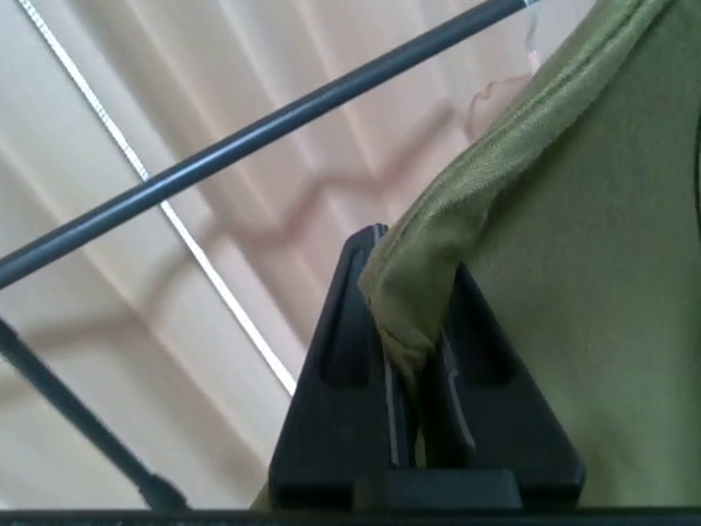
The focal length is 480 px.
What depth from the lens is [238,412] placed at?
2.527 feet

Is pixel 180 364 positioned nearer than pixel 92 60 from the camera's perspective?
No

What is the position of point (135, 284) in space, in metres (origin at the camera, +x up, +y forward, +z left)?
(-0.028, 0.641, 0.289)

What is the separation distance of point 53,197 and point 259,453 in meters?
0.52

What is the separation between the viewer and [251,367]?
714mm

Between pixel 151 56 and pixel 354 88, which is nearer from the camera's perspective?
pixel 354 88

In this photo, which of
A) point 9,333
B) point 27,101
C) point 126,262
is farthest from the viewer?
point 126,262

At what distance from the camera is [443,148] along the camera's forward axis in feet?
2.23

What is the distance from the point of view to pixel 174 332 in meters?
0.68

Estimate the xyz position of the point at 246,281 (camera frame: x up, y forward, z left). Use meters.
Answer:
(-0.023, 0.629, 0.138)

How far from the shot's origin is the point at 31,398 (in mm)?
653

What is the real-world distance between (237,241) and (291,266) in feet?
0.43

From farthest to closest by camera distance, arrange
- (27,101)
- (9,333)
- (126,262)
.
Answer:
(126,262) > (27,101) > (9,333)

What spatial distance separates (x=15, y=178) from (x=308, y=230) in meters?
0.36

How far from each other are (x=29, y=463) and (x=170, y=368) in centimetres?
22.1

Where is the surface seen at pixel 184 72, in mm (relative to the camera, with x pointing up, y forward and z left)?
(230, 575, 200)

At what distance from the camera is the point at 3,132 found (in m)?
0.54

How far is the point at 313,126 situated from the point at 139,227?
0.822 ft

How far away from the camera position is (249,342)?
0.69 meters

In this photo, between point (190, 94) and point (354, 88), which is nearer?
point (354, 88)

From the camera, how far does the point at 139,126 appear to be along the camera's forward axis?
1.718 ft

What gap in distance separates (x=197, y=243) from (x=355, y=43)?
0.32 meters

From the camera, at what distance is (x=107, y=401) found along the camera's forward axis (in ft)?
2.13
